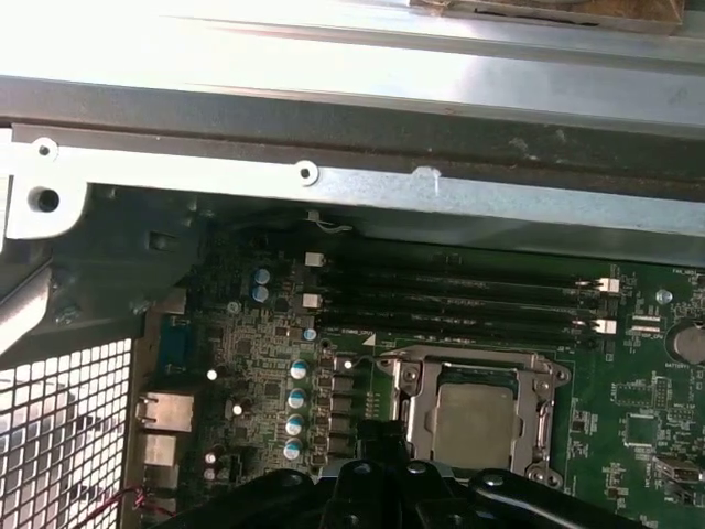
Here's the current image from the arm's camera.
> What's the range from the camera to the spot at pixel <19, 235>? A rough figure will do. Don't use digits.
eight centimetres
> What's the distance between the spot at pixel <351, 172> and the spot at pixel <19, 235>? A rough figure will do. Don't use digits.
seven centimetres
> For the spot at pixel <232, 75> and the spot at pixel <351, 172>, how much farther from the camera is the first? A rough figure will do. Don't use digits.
seventeen centimetres
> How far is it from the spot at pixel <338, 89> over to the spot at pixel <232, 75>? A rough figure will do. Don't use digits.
six centimetres
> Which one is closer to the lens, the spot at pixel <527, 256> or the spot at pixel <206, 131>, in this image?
the spot at pixel <206, 131>
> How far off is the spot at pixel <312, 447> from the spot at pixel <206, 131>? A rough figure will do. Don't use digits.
nineteen centimetres
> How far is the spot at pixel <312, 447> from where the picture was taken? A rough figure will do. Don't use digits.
twenty-three centimetres
